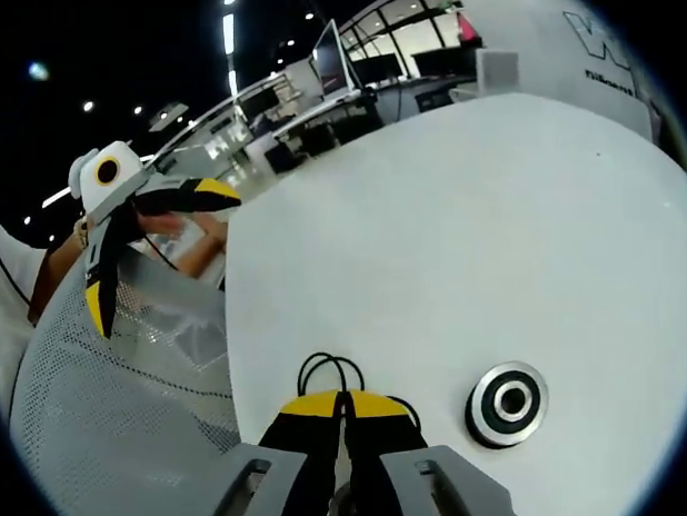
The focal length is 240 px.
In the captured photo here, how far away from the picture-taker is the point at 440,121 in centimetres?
44.9

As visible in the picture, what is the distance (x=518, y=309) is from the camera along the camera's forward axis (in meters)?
0.118

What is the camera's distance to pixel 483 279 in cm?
14.6

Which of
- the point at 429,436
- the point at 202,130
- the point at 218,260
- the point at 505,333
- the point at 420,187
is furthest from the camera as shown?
the point at 202,130

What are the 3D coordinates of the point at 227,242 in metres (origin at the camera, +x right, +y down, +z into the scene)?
(-0.206, -0.029, 0.381)

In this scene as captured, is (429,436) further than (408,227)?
No

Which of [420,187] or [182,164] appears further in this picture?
[182,164]

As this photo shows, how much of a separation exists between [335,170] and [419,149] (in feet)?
0.517

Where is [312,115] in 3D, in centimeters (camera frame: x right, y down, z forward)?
(-7.8, -37.1, 52.3)

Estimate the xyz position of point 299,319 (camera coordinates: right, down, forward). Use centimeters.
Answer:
(-3.6, 5.1, 18.6)

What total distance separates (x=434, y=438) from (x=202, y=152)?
556.9 centimetres

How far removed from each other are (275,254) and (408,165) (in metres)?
0.228

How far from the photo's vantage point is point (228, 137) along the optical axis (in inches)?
162.13

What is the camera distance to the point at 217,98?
3576 mm

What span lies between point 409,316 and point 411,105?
2065 millimetres

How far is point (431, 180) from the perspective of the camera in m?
0.264

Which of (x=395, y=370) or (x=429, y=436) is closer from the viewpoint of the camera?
(x=429, y=436)

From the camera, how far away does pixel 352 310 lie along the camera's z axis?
0.567 feet

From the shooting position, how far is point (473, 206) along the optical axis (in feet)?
0.670

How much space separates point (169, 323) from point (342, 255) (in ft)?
0.650

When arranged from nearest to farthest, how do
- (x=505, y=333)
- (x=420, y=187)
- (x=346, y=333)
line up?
(x=505, y=333) → (x=346, y=333) → (x=420, y=187)

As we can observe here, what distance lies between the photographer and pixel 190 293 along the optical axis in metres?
0.238

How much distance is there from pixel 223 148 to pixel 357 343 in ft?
17.600
